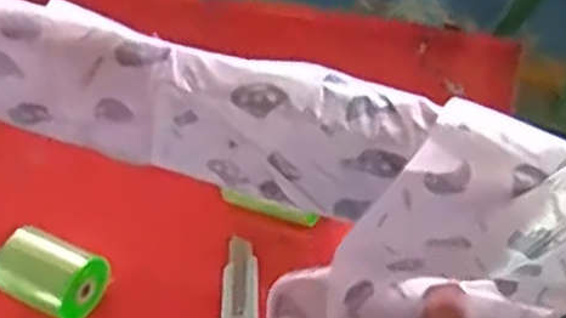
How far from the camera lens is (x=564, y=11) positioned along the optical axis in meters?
1.460

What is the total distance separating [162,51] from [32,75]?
80mm

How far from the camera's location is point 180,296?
29.66 inches

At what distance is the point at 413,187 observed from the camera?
42.4 cm

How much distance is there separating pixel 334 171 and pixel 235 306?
0.940 ft

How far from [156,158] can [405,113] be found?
15.6 cm

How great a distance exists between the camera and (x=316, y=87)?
1.440 feet

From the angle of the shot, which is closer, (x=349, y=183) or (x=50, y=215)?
(x=349, y=183)

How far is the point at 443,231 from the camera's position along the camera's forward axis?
439mm

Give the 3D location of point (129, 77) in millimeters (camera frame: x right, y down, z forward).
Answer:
(-84, -45, 458)

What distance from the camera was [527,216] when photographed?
41.6cm

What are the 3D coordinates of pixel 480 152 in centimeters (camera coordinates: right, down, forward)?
(9.9, -0.3, 40.3)

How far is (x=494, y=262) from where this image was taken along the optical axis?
1.493 feet

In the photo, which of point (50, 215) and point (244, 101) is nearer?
point (244, 101)

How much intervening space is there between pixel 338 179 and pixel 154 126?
0.110 metres

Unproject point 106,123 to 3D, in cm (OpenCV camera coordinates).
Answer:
(-10.1, -2.0, 47.9)

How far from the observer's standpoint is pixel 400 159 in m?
0.418

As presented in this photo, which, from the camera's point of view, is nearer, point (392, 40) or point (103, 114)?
point (103, 114)

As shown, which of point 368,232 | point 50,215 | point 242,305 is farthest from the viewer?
point 50,215

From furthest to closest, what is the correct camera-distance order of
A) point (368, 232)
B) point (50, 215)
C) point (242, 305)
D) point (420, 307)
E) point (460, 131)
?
1. point (50, 215)
2. point (242, 305)
3. point (420, 307)
4. point (368, 232)
5. point (460, 131)

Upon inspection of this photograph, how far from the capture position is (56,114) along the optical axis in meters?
0.484

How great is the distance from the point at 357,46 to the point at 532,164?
421 millimetres

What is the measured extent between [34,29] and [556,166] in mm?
295
